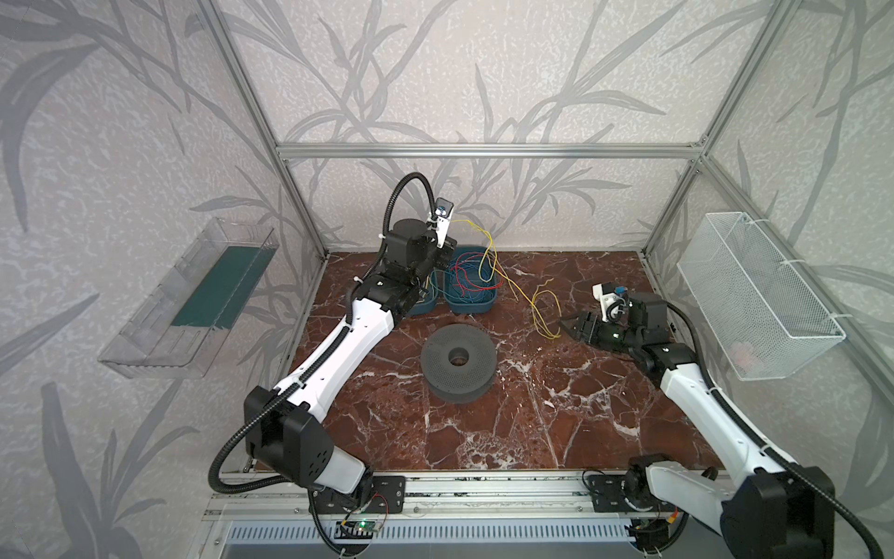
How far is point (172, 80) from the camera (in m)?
0.658
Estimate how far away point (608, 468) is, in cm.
80.2
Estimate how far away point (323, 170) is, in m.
1.029
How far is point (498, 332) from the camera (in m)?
1.023
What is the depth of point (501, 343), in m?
1.004
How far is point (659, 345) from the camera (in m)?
0.599
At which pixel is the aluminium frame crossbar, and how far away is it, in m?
(287, 151), 0.953 m
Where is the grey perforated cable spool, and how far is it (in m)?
(458, 361), 0.959 m
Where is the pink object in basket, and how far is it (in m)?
(748, 360), 0.731 m
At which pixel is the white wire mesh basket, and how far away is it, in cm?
(775, 325), 62.1 cm
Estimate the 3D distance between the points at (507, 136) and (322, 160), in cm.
54.2
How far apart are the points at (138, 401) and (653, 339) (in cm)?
91.8
